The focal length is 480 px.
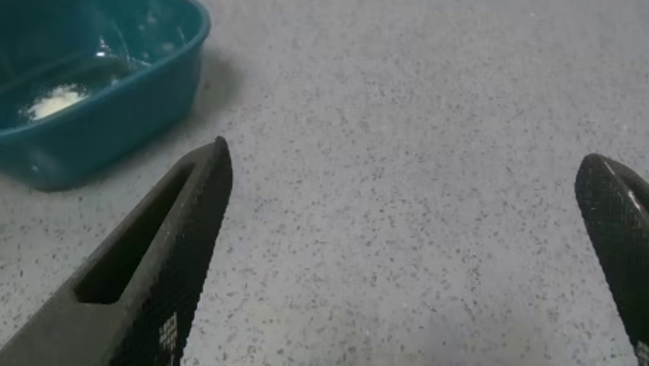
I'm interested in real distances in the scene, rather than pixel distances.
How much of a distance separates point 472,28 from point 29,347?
51.8 cm

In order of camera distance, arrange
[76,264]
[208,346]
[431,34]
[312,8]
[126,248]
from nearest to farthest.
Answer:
[126,248] → [208,346] → [76,264] → [431,34] → [312,8]

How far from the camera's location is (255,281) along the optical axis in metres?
0.30

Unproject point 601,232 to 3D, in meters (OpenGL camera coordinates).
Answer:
(0.066, -0.012, -0.107)

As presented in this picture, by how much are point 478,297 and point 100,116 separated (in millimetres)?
275

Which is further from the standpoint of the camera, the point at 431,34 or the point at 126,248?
the point at 431,34

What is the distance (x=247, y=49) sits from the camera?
496mm

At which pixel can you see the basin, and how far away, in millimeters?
[120, 107], 340 millimeters

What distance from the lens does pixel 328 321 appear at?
0.28m

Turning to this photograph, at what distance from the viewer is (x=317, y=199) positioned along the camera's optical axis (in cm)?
34.6

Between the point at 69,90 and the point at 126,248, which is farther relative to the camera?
the point at 69,90

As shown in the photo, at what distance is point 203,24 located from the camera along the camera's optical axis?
0.38 m

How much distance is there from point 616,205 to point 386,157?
0.27m

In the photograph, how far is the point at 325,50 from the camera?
1.600 ft

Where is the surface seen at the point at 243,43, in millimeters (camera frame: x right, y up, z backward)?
(-83, 145, -504)

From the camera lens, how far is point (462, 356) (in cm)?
25.8

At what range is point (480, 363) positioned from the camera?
0.833 ft

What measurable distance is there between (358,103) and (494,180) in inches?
5.55
